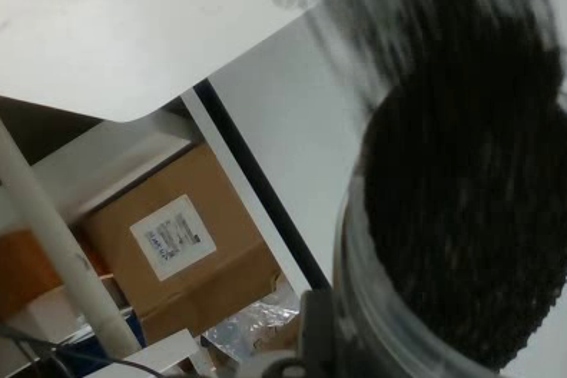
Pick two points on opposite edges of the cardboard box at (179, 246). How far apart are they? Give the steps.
True size ~ 22.6 cm
Endpoints: (143, 183), (221, 318)
Apparent size = sqrt((221 - 143)**2 + (318 - 183)**2) = 156 px
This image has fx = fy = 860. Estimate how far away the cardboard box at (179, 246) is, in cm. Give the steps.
Depth = focal length * true size / apparent size = 860 * 22.6 / 156 = 124.6 cm
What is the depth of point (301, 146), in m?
0.884
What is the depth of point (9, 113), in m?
1.254
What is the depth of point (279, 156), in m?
0.885
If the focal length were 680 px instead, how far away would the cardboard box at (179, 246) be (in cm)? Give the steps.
Depth = focal length * true size / apparent size = 680 * 22.6 / 156 = 98.5 cm
